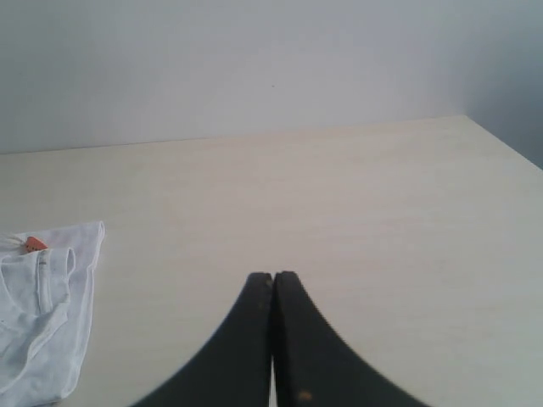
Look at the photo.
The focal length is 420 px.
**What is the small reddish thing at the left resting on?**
It is resting on the pale grey cloth.

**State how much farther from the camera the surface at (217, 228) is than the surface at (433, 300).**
roughly 103 mm

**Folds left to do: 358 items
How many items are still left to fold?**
358 items

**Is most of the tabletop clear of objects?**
Yes, most of the tabletop is clear.

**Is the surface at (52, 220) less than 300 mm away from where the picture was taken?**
nope

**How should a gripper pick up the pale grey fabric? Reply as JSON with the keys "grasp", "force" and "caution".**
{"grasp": "pinch a raised fold", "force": "gentle but firm", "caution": "lift slowly so nothing lying on it falls off"}

